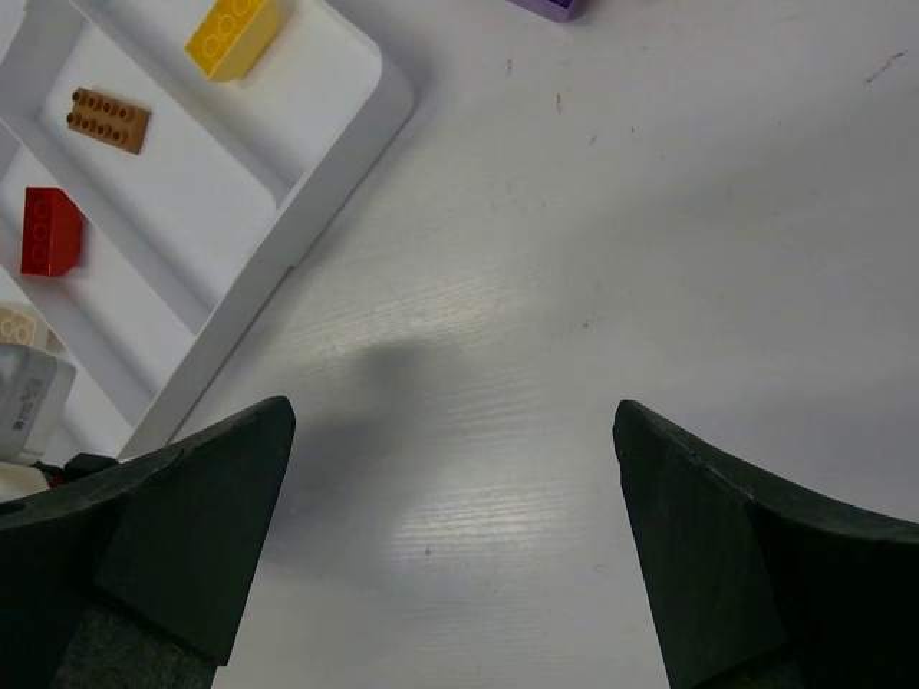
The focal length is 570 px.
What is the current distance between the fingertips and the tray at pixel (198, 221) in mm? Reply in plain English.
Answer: I estimate 308 millimeters.
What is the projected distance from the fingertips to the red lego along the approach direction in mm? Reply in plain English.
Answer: Approximately 230 millimeters.
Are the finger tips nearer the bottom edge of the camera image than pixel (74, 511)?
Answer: No.
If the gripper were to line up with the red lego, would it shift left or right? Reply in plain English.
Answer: My answer: left.
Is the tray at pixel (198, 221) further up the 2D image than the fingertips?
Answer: Yes.
